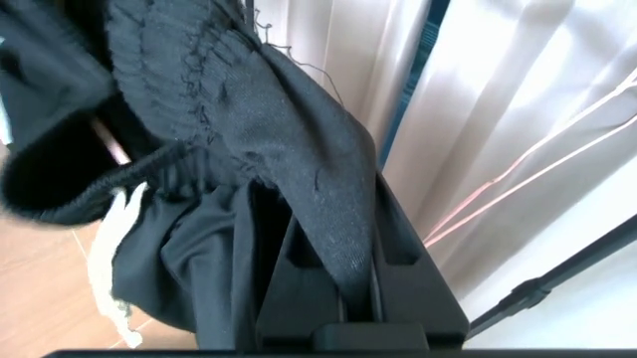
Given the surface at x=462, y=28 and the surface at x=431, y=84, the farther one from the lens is the surface at x=431, y=84.
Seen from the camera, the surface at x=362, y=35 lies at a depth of 0.697 metres.
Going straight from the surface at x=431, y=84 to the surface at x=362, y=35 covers 0.185 metres.
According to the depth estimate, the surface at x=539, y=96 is 0.516 metres from the camera.
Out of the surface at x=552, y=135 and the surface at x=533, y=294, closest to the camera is the surface at x=533, y=294.
